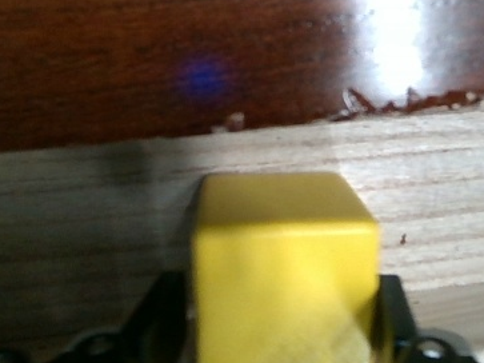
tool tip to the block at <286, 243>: 0.040 m.
